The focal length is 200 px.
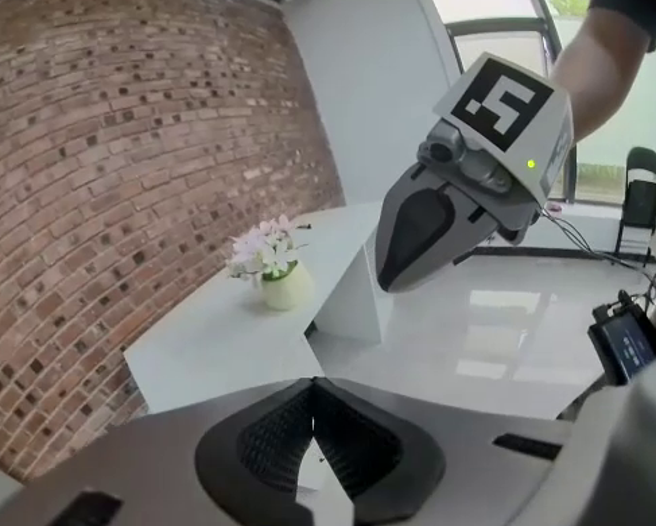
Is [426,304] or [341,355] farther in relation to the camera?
[426,304]

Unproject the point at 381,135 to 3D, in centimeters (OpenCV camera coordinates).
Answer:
(45.5, -106.0, 154.0)

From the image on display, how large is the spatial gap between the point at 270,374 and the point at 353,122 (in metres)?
1.906

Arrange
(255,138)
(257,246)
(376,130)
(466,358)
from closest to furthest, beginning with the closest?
(257,246), (466,358), (255,138), (376,130)

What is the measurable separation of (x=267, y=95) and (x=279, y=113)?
150 millimetres

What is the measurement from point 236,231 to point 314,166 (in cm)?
91.2

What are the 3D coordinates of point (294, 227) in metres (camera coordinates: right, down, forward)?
(-0.187, -0.201, 1.123)

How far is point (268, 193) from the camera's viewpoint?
3.794ft

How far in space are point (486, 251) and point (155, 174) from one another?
233.0 cm

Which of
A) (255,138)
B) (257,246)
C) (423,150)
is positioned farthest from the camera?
(255,138)

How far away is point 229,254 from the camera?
938 millimetres

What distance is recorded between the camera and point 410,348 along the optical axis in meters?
1.083

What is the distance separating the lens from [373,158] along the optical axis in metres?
1.672

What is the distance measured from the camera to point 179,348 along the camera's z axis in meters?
0.447

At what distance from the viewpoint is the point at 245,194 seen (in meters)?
1.017

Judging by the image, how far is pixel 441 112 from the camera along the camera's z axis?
0.429ft

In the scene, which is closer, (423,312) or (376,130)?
(423,312)

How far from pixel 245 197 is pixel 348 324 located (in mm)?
944

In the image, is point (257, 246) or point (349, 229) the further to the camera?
point (349, 229)

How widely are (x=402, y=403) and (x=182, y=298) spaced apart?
925 millimetres

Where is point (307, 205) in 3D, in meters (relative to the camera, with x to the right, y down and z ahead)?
(-0.146, -0.425, 1.477)

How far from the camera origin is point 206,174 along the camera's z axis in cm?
81.9

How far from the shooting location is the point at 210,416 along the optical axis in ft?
0.178
